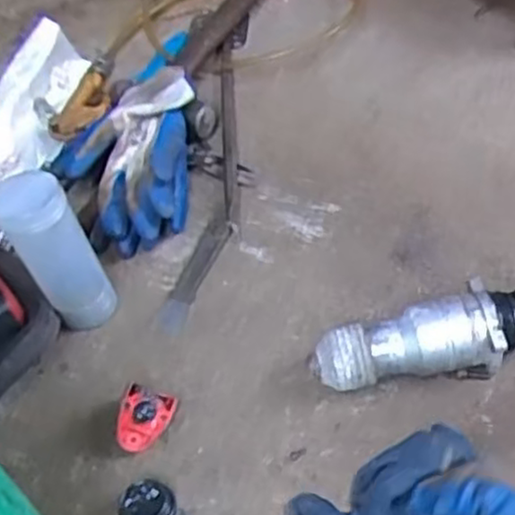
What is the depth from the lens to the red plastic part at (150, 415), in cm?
59.7
